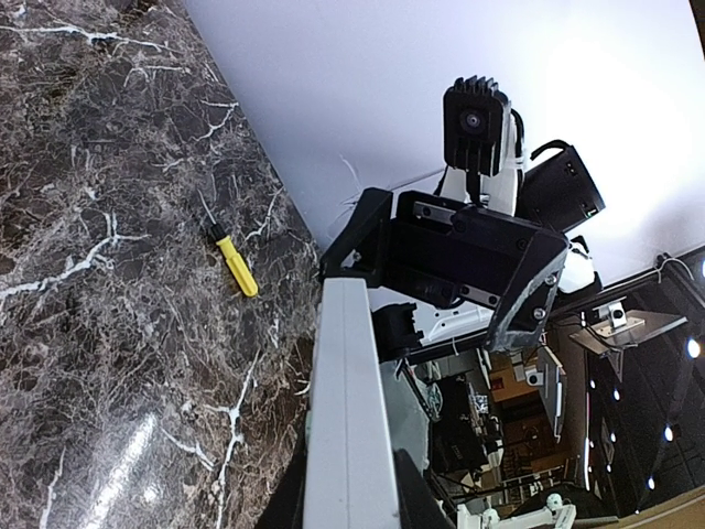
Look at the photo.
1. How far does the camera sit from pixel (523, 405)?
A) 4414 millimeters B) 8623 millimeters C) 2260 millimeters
A) 4414 millimeters
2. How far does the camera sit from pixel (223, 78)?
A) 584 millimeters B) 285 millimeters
A) 584 millimeters
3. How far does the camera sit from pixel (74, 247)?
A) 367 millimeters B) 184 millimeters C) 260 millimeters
C) 260 millimeters
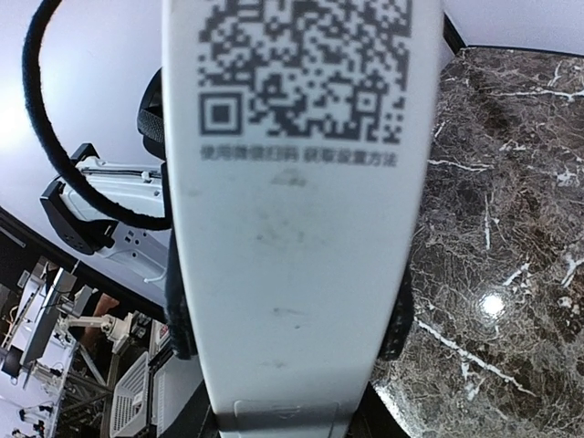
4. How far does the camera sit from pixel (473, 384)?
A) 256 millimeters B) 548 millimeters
A) 256 millimeters
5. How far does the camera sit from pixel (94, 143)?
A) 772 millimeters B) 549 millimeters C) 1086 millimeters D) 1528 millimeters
B) 549 millimeters
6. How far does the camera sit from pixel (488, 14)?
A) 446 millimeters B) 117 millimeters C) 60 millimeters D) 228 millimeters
A) 446 millimeters
